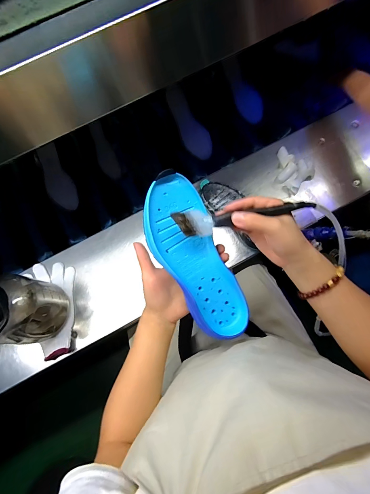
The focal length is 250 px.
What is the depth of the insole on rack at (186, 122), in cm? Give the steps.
Edges: (170, 87), (207, 160)
Real span parallel to the image plane ≈ 22.8 cm
Apparent span = sqrt((207 - 170)^2 + (160 - 87)^2) = 82 px
Distance = focal length * real span / apparent span = 250 * 22.8 / 82 = 69.5 cm
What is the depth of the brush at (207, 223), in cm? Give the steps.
Edges: (172, 219), (316, 207)
Real span parallel to the image plane ≈ 18.2 cm
Apparent span = sqrt((316 - 172)^2 + (219 - 207)^2) = 144 px
Distance = focal length * real span / apparent span = 250 * 18.2 / 144 = 31.6 cm
